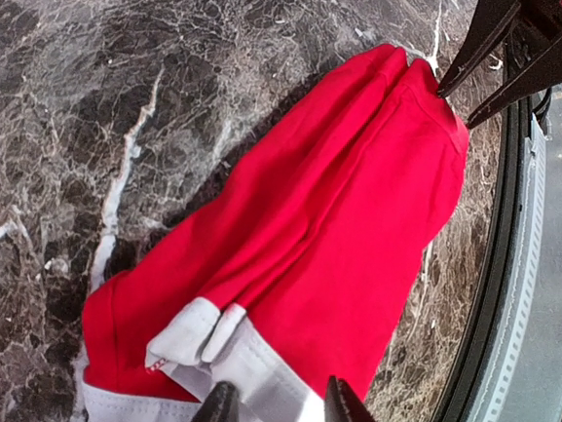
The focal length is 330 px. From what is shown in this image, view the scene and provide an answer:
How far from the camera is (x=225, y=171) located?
131 mm

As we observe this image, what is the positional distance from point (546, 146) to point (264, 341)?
1.528ft

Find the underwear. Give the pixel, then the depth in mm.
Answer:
(341, 207), 120 mm

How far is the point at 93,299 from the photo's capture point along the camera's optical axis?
0.298 feet

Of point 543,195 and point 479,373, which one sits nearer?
point 479,373

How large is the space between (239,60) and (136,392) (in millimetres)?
137

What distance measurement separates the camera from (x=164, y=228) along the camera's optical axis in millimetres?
116

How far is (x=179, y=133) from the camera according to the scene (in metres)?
0.123

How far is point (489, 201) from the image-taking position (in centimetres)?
23.8

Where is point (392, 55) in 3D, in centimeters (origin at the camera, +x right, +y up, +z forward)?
(6.1, 8.5, 16.2)

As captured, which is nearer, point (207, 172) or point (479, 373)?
point (207, 172)

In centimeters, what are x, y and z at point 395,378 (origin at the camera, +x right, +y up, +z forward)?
(6.6, -9.5, 16.6)

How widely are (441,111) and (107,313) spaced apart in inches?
7.02

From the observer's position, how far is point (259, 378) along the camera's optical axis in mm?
91

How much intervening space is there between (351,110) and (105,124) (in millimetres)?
98

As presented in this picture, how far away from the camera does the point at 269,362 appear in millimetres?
93

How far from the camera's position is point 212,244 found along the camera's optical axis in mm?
108

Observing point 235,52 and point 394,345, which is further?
point 394,345
